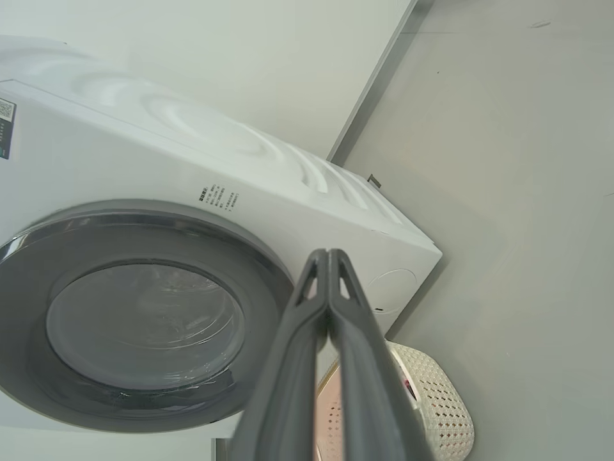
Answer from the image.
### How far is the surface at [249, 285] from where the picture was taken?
45.9 centimetres

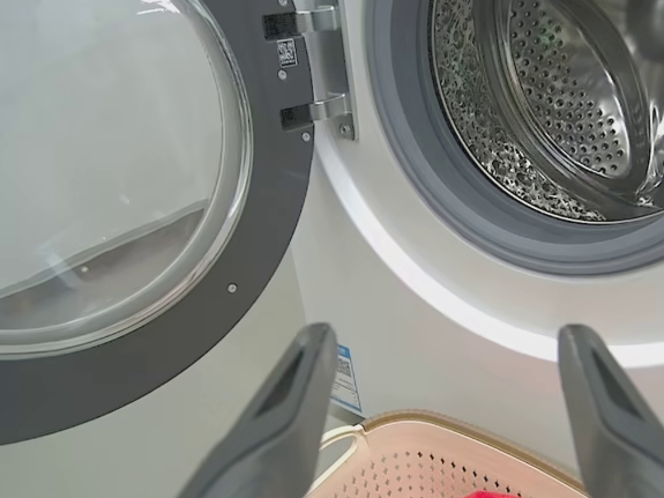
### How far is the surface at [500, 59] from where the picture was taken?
81.4 centimetres

